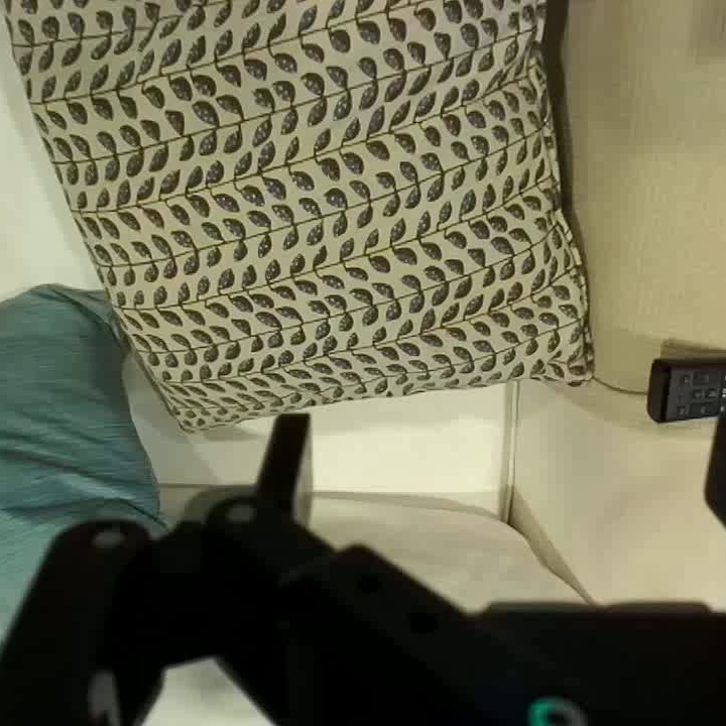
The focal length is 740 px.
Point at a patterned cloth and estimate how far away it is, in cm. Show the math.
Location: (301, 142)
Edge pixels: (76, 218), (556, 160)
Size in the image = sqrt((556 - 76)^2 + (218 - 160)^2) = 483 px
Actual size ≈ 40.1 cm
Depth = focal length * actual size / size in the image = 740 * 40.1 / 483 = 61.4 cm
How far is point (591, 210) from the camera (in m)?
0.65
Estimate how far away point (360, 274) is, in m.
0.61
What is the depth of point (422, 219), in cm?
59.6
